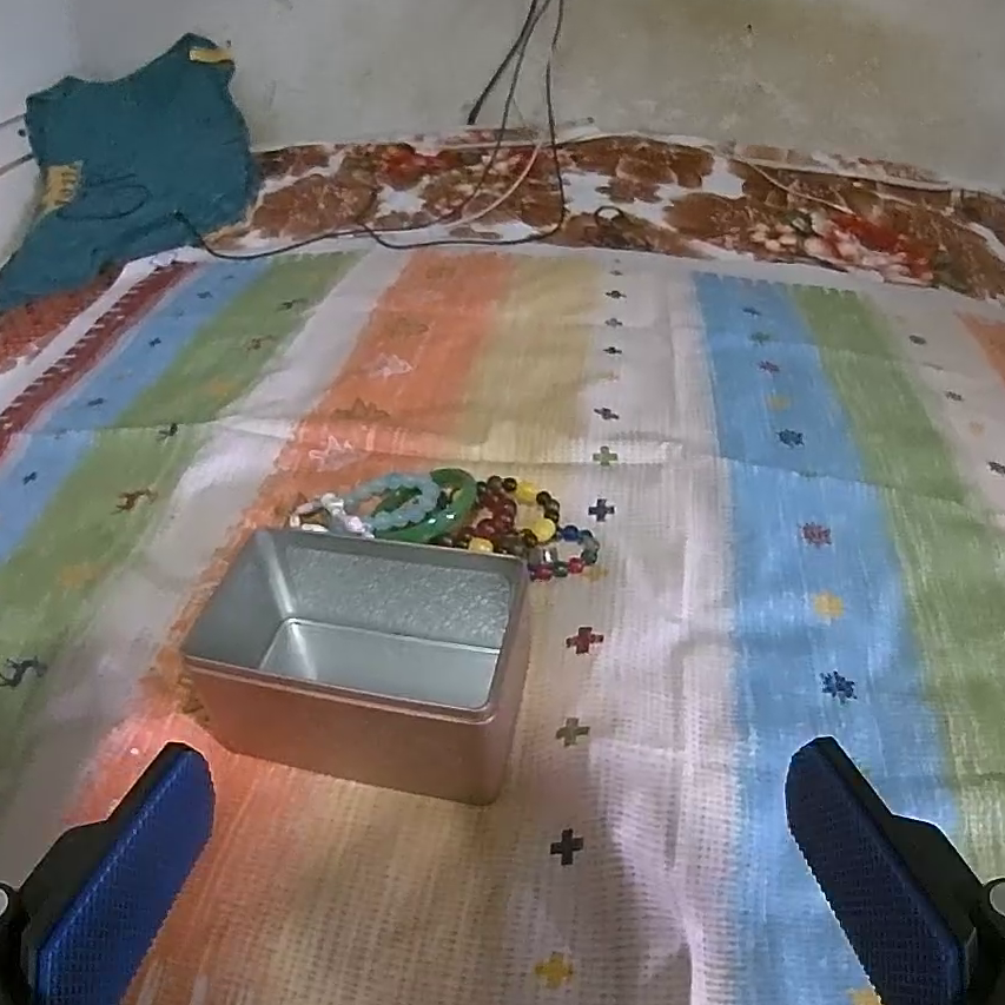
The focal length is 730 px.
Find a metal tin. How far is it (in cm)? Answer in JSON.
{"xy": [339, 656], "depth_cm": 37.2}
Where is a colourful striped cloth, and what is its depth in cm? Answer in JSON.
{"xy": [923, 528], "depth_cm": 44.3}
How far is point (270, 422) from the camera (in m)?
0.534
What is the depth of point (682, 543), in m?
0.432
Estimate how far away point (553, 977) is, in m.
0.241
